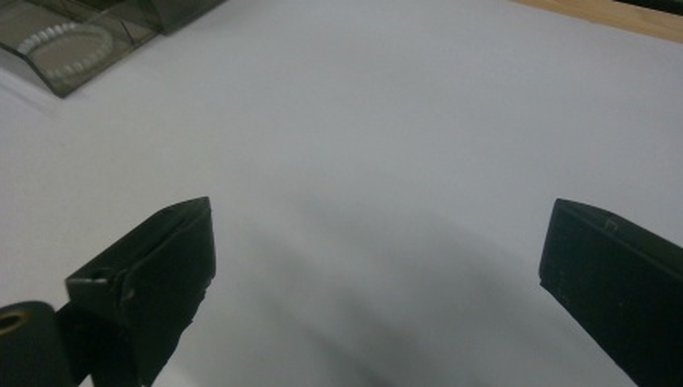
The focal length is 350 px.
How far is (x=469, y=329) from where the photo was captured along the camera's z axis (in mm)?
139

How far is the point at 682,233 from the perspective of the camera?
163 mm

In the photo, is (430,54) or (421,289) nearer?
(421,289)

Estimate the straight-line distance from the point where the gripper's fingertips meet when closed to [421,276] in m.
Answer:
0.06

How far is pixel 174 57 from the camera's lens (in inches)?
9.92

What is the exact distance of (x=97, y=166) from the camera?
0.19 m

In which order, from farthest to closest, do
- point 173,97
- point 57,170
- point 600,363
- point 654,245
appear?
point 173,97 > point 57,170 > point 600,363 > point 654,245

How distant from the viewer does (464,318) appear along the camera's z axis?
0.465 ft

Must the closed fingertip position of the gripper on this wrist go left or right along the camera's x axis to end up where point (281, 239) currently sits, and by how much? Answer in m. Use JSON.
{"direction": "left", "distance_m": 0.037}

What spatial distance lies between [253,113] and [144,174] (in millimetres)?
71

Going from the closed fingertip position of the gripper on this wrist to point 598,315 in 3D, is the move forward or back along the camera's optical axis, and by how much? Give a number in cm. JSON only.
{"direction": "back", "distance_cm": 3.8}

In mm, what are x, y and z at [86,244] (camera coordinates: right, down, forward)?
(-119, 24, 162)

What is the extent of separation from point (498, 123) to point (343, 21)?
150 millimetres

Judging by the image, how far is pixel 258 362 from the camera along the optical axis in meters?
0.13

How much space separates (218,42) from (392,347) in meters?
0.24

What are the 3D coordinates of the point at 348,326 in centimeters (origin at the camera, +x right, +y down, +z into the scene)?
(0.3, 5.4, 14.0)

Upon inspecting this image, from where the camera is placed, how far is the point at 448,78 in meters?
0.23

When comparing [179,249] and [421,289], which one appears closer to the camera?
[179,249]

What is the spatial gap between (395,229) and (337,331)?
2.12 inches

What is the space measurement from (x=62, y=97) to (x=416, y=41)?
0.24 m

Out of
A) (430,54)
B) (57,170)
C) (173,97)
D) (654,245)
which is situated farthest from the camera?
(430,54)

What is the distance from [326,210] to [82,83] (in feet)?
0.64

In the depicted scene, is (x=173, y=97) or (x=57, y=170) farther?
(x=173, y=97)

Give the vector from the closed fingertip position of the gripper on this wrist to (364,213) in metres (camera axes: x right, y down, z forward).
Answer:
(0.003, 0.003, 0.060)

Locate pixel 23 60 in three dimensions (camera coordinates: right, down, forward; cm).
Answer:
(-18.7, -7.8, 20.5)

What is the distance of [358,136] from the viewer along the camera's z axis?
203 millimetres

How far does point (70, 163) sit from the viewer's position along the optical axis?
19.2cm
